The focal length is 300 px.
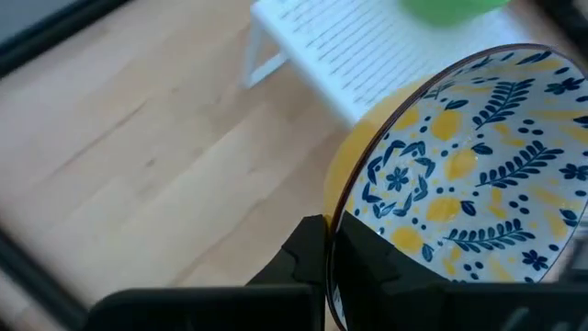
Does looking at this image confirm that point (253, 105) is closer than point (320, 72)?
No

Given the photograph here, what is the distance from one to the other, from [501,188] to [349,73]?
153mm

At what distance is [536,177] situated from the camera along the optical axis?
5.62 inches

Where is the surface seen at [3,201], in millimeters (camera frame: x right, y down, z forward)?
(-310, 35, 311)

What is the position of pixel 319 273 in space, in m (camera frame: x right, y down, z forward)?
(0.005, 0.022, 0.064)

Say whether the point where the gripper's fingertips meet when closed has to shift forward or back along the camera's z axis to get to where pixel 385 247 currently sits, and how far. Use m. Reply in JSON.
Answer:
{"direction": "back", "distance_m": 0.035}

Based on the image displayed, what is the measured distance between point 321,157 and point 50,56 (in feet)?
1.16

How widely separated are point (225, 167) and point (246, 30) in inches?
8.00

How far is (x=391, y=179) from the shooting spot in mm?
143

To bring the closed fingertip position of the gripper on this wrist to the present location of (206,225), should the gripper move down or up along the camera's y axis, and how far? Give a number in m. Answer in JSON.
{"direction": "down", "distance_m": 0.050}

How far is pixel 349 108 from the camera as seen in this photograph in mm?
251

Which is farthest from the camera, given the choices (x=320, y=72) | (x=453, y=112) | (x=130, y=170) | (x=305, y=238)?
(x=130, y=170)

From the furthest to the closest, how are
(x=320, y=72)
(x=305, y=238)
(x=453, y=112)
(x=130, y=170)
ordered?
(x=130, y=170) → (x=320, y=72) → (x=453, y=112) → (x=305, y=238)

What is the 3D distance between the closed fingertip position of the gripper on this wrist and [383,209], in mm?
47

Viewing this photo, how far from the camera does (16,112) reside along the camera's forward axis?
0.33 metres

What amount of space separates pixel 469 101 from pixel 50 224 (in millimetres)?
403

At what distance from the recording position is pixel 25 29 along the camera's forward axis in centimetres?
34.3

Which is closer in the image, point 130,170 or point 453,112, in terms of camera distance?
point 453,112

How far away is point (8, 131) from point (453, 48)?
0.49 metres

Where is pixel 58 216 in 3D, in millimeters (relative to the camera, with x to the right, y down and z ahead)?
(-261, 53, 322)

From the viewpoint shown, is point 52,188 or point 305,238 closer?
point 305,238

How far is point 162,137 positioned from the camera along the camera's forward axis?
1.188 feet

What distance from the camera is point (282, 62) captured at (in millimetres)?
426

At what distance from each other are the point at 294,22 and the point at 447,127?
16.9cm

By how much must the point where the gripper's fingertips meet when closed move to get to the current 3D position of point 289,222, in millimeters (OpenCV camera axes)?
(-19, 50, 276)

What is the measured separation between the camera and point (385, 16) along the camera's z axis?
0.919ft

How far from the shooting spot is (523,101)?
0.13 m
